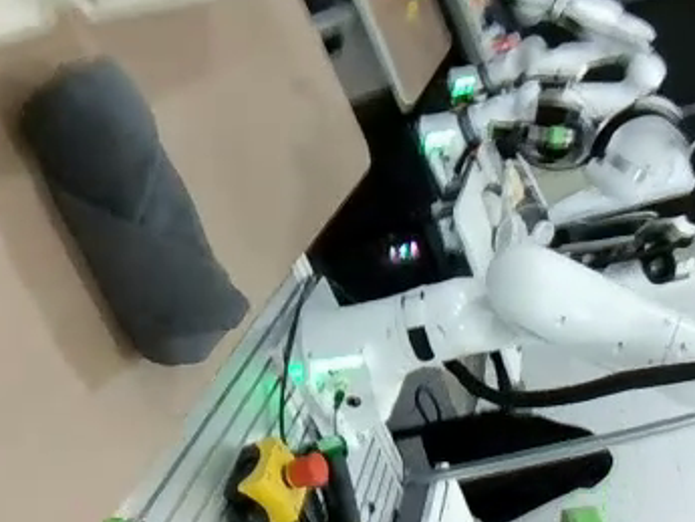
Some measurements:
(1) What's the distance to the surface at (621, 500) from the camera position? I need it in mm.
Solution: 2602
(2) Is the surface at (268, 341) out past 2000 mm from the camera?
Solution: Nope
(3) What distance is the surface at (661, 464) from the camera at? I need it in mm.
Solution: 2673
(4) The surface at (424, 61): how much farther than the surface at (131, 508)? I need it in mm.
Solution: 1689
